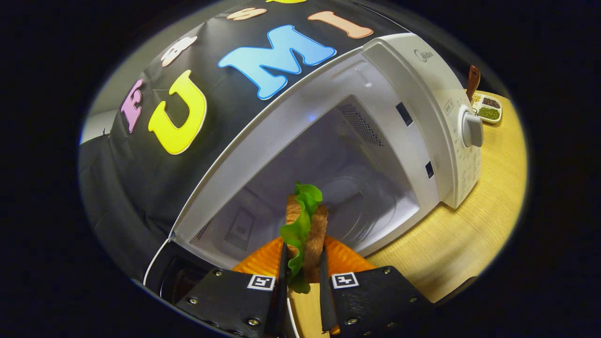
Seen from the camera, the spot at (x=367, y=72) lies at a depth of 3.3in.
The z-distance from the camera to the spot at (x=191, y=241) is 5.4in.
The depth of the spot at (x=398, y=96) is 3.5in.
Taking depth into account, the spot at (x=398, y=96) and the spot at (x=290, y=238) are 6.2in apart.
The scene depth at the spot at (x=224, y=169) is 4.1in.
The real-world distance between the spot at (x=254, y=260) and the spot at (x=224, y=169) is approximately 3.1in.
From the lens, the spot at (x=254, y=260) is about 3.3in away.
